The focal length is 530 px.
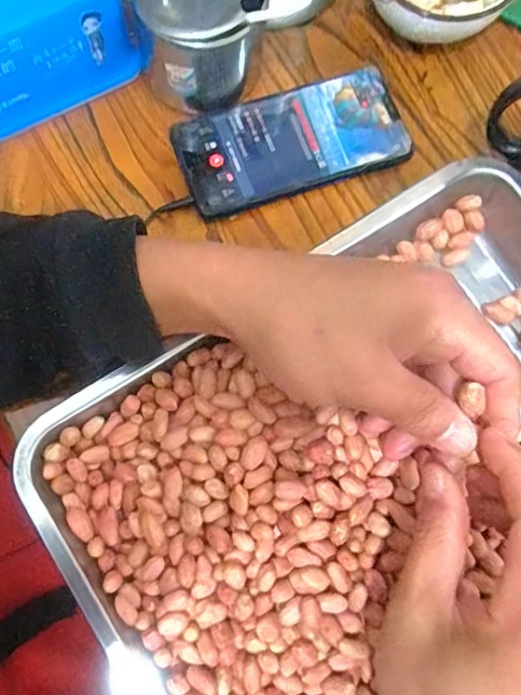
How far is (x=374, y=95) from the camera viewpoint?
1.268ft

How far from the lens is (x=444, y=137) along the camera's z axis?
0.394 m

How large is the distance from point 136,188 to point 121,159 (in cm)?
2.5

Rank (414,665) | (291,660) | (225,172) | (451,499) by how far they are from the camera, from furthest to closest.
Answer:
(225,172) > (291,660) > (451,499) > (414,665)

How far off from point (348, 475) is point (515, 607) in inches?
4.29

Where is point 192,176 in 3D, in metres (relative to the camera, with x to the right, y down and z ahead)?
(-0.047, -0.113, 0.358)

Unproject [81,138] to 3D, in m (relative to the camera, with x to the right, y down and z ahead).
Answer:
(-0.125, -0.145, 0.367)

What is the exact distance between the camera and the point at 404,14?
374mm

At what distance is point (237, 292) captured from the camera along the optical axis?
234mm

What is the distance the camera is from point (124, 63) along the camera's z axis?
0.365m

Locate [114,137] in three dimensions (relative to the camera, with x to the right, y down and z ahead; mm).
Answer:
(-103, -145, 370)

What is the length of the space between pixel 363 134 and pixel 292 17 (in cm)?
10.8

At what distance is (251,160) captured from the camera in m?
0.362

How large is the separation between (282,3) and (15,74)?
192 millimetres

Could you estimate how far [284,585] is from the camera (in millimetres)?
277

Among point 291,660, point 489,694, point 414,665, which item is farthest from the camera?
point 291,660

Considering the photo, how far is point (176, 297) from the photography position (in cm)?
24.0

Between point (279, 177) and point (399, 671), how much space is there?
28.6 centimetres

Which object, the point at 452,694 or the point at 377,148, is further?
the point at 377,148

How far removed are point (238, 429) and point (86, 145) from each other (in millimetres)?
229

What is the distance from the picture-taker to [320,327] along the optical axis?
0.224 m

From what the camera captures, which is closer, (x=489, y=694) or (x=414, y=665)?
(x=489, y=694)

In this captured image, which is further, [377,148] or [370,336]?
[377,148]
